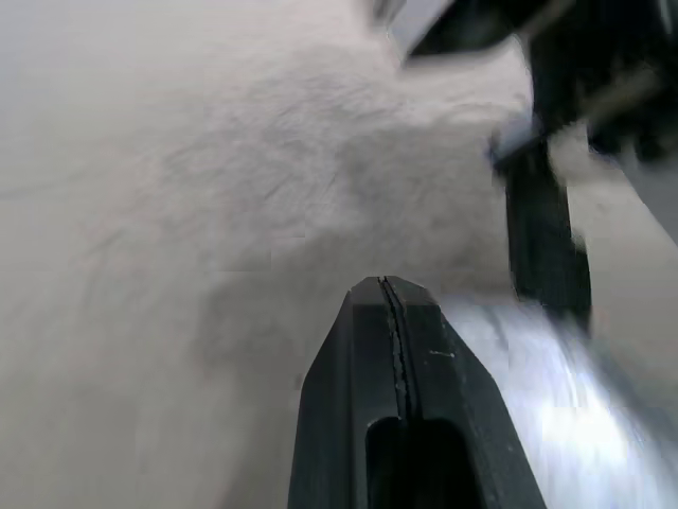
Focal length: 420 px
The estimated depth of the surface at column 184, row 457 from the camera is 108 millimetres.
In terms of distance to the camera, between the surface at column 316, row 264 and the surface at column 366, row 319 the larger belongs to the surface at column 316, row 264.
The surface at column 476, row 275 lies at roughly 149 millimetres from the camera.
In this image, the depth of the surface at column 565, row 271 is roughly 120 millimetres.
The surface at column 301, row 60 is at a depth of 268 millimetres.
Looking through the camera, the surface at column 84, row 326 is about 135 millimetres away.
